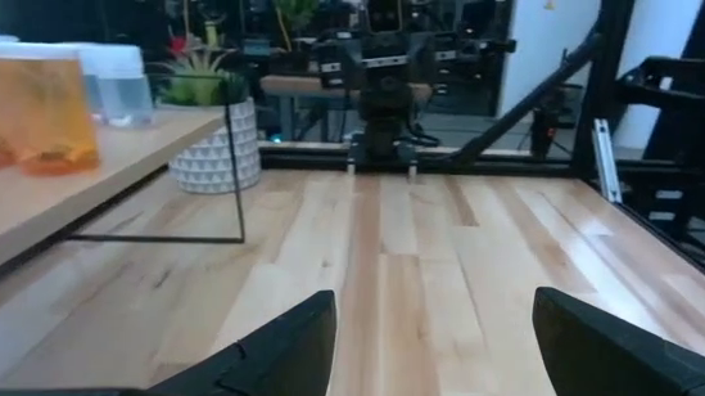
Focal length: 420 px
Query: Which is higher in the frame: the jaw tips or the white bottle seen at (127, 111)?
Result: the white bottle seen at (127, 111)
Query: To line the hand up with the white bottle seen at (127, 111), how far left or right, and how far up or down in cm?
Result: left by 22.9 cm, up by 3.7 cm
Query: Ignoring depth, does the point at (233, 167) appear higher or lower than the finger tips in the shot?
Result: higher
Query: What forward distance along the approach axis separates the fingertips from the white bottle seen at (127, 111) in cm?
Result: ~25.3 cm
